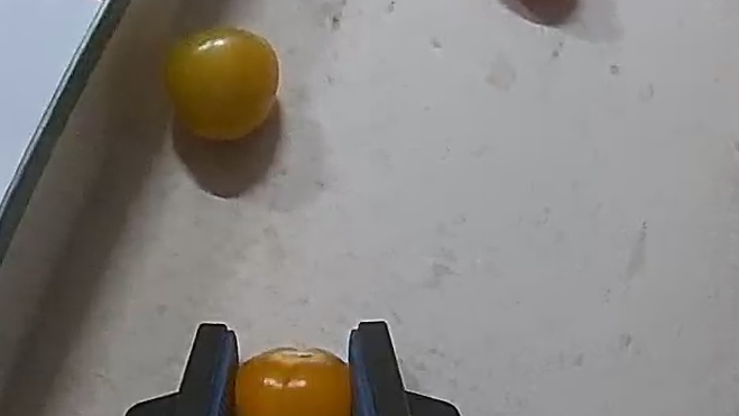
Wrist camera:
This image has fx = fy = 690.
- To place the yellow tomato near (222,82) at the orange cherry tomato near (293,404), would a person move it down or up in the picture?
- Down
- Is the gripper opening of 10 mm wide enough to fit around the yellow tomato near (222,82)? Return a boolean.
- False
